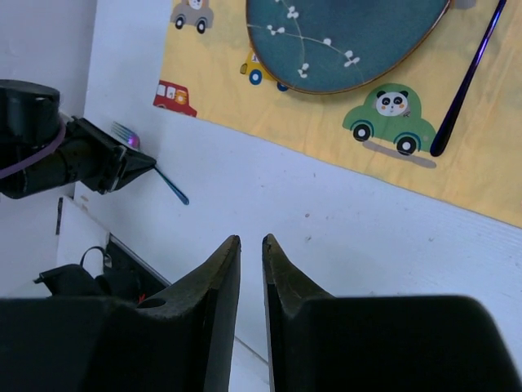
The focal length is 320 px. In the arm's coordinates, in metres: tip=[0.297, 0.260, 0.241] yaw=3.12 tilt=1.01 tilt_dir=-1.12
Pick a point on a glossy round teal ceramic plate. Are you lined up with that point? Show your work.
Glossy round teal ceramic plate: pixel (321, 46)
Spot straight below the gripper: (383, 213)
Offset right in the picture ~ -0.056 m
Offset up in the picture ~ 0.172 m
Picture right, in the arm's axes = (cos(yaw), sin(yaw)) = (cos(3.12), sin(3.12)) = (-1.000, 0.022)
Picture up, in the arm's axes = (-sin(yaw), cos(yaw)) = (-0.022, -1.000)
Move = offset right * picture right + offset up * picture up = -0.056 * (-1.000, 0.022) + 0.172 * (-0.022, -1.000) = (0.052, -0.173) m
New position = tip + move = (0.297, 0.260) + (0.052, -0.173) = (0.349, 0.087) m
Length of the move = sqrt(0.052**2 + (-0.173)**2) = 0.181 m
Lined up (within 0.02 m)? 0.181 >= 0.02, so no
